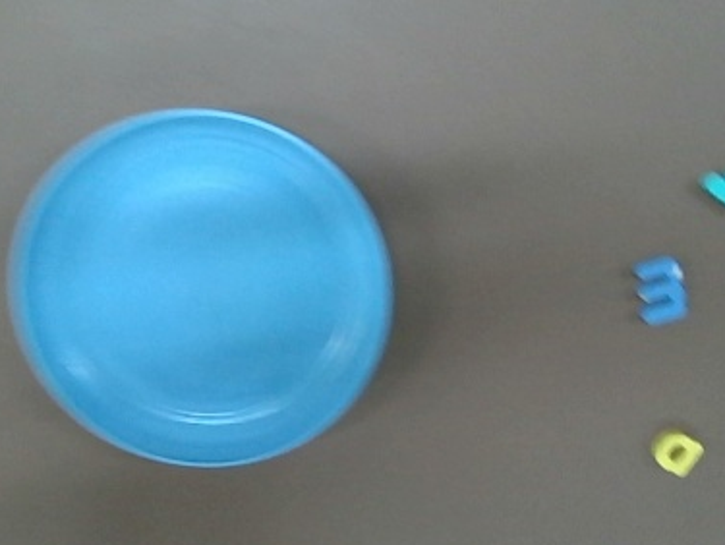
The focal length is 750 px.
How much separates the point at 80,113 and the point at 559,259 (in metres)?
0.276

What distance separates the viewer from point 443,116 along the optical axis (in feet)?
1.345

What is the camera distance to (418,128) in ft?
1.344

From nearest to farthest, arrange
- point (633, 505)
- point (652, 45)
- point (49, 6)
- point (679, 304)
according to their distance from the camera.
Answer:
point (49, 6)
point (652, 45)
point (679, 304)
point (633, 505)

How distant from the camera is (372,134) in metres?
0.407

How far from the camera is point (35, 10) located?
37.0cm

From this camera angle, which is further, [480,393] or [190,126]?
[480,393]

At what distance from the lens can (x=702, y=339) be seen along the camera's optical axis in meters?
0.461

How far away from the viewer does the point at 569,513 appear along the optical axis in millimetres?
480

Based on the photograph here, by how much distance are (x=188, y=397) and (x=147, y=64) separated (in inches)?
7.24

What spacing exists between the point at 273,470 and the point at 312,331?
3.73 inches

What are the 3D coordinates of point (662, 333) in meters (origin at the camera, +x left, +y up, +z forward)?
(-0.176, -0.036, 0.457)

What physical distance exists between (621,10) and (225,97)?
212mm

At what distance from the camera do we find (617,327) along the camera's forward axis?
45.2cm

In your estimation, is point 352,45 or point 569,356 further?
point 569,356

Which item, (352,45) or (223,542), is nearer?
(352,45)

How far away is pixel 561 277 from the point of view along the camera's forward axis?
440mm

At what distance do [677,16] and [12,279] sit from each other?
385 millimetres

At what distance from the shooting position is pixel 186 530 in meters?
0.452

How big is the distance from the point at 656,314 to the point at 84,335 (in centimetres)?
32.8

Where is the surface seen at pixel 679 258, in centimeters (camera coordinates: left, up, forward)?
(-18.1, 0.8, 44.6)

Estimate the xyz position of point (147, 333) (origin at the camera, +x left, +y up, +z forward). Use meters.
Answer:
(0.121, -0.034, 0.412)

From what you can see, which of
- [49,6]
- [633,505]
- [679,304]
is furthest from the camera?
[633,505]
